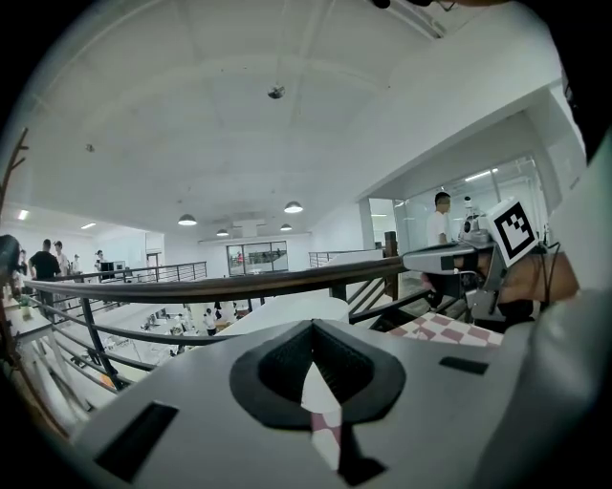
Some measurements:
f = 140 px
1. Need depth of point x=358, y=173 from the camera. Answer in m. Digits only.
2.73
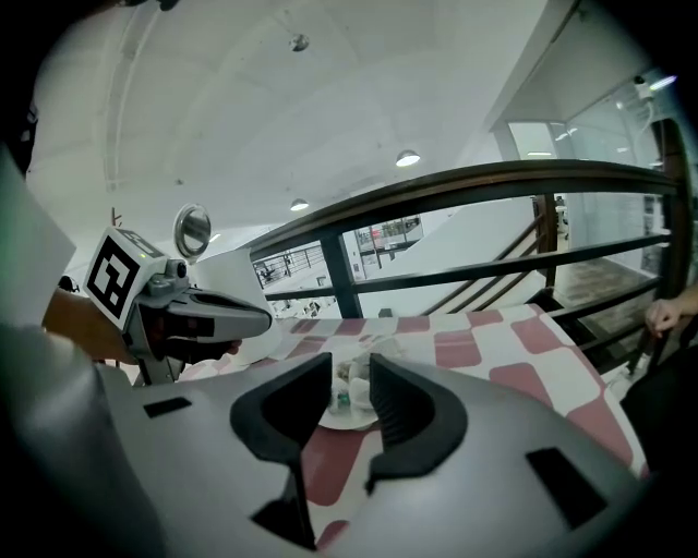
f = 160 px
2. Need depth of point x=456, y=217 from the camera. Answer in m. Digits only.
1.52
